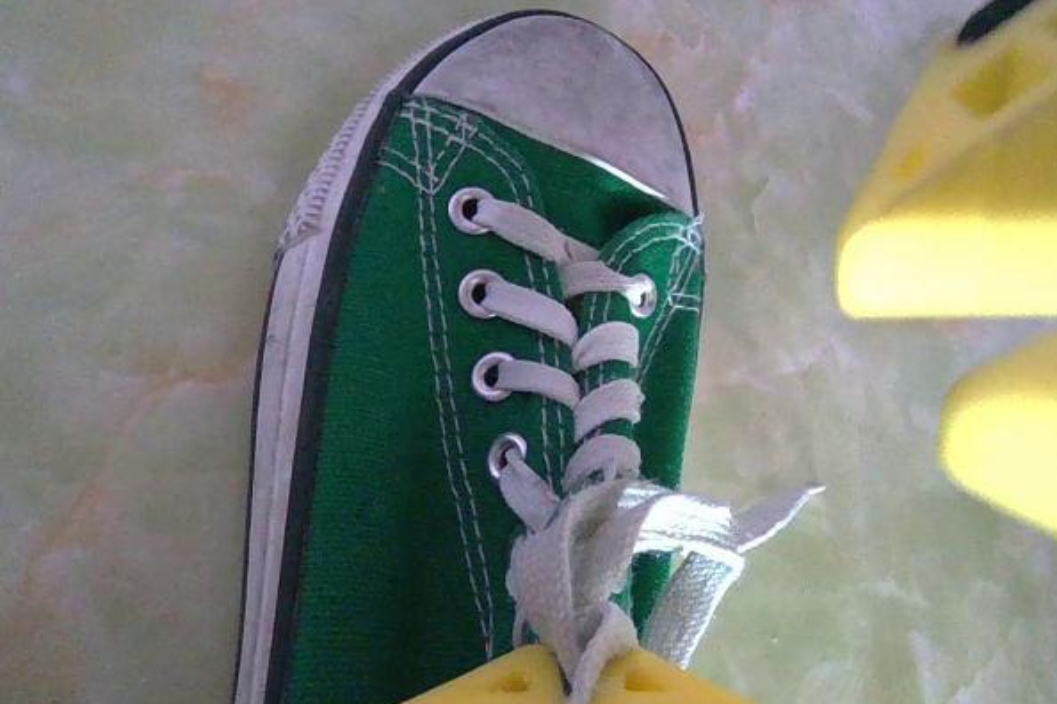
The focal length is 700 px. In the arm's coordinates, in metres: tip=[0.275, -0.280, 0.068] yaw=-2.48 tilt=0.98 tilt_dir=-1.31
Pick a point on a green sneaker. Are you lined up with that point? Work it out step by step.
Green sneaker: at (484, 317)
Going straight down, the gripper lands at: (577, 640)
Offset right in the image ~ -0.009 m
Offset up in the image ~ 0.057 m
Image right, in the arm's axes = (cos(yaw), sin(yaw)) = (cos(-2.48), sin(-2.48)) = (-0.789, -0.614)
Image up, in the arm's axes = (-sin(yaw), cos(yaw)) = (0.614, -0.789)
Move = offset right * image right + offset up * image up = -0.009 * (-0.789, -0.614) + 0.057 * (0.614, -0.789) = (0.042, -0.039) m
Goal = tip + move = (0.275, -0.280) + (0.042, -0.039) = (0.317, -0.319) m
Distance to move = sqrt(0.042**2 + (-0.039)**2) = 0.057 m
Lined up (within 0.02 m)? 0.057 >= 0.02, so no
